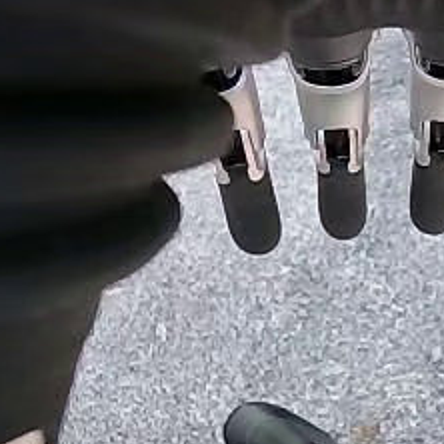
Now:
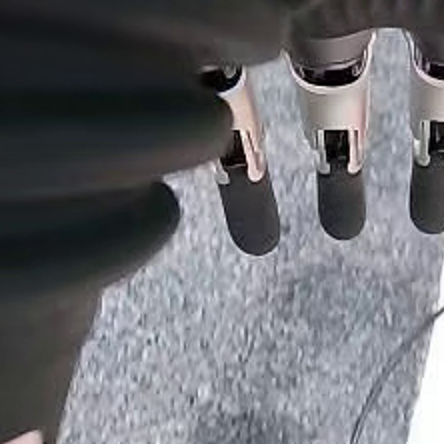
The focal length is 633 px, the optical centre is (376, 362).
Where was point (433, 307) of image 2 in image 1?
out of view
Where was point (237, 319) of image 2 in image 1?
out of view
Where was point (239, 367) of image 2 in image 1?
out of view
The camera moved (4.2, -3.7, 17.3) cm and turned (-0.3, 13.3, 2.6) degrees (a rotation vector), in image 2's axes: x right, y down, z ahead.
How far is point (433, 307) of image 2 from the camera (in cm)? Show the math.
In image 1: out of view, so can't triangulate
Depth ≈ 59.7 cm
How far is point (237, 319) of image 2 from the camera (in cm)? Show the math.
In image 1: out of view, so can't triangulate
Depth ≈ 52.7 cm
